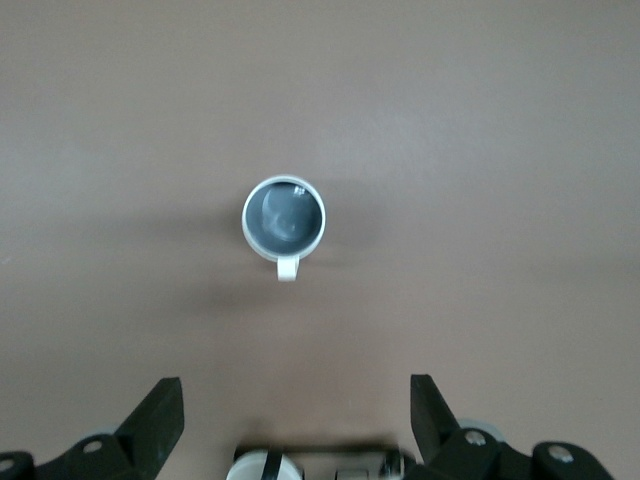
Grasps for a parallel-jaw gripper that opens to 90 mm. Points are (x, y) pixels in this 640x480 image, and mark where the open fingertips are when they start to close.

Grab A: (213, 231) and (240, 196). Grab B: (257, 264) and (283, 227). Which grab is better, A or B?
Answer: B

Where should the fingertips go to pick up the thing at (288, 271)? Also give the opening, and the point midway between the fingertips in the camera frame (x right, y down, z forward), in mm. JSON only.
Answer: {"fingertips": [[246, 242], [278, 169]], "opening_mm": 90, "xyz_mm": [-67, -39, 431]}

